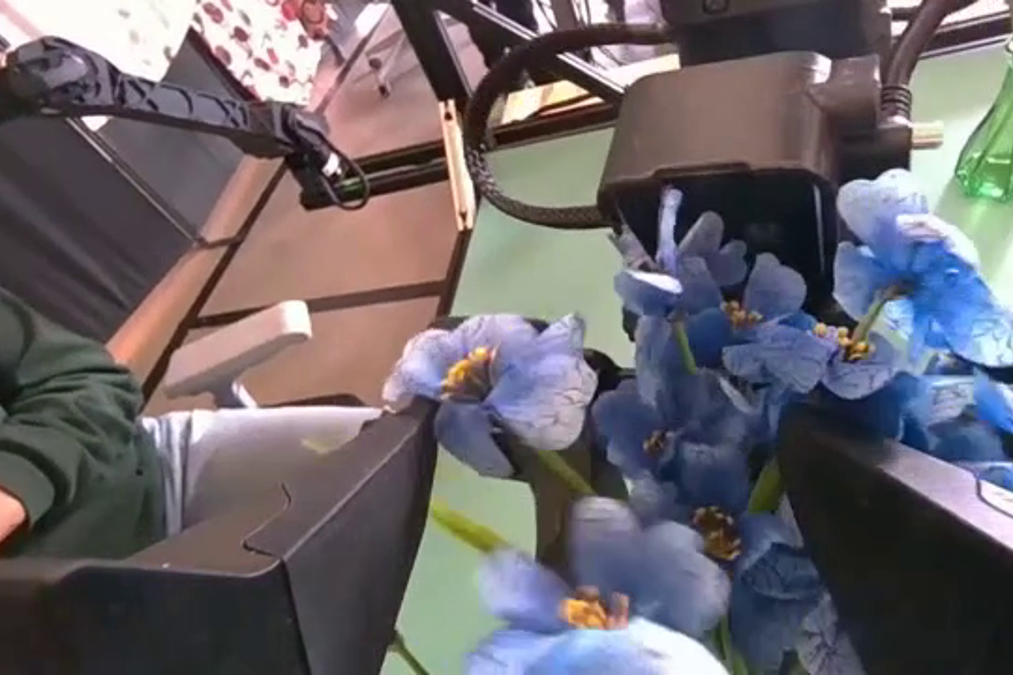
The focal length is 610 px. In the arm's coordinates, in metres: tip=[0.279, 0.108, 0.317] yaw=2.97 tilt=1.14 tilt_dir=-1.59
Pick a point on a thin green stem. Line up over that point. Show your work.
Thin green stem: at (678, 325)
Where the gripper would land: below the image
Gap right in the image: about 0.013 m
Gap up in the image: about 0.020 m
Image right, in the arm's axes = (cos(yaw), sin(yaw)) = (cos(2.97), sin(2.97)) = (-0.985, 0.171)
Image up, in the arm's axes = (-sin(yaw), cos(yaw)) = (-0.171, -0.985)
Move = gap right * image right + gap up * image up = 0.013 * (-0.985, 0.171) + 0.020 * (-0.171, -0.985) = (-0.016, -0.017) m
New position = tip + move = (0.279, 0.108) + (-0.016, -0.017) = (0.263, 0.091) m
Distance to move = sqrt((-0.016)^2 + (-0.017)^2) = 0.023 m
Lined up before moving (within 0.02 m)? 0.023 >= 0.02, so no
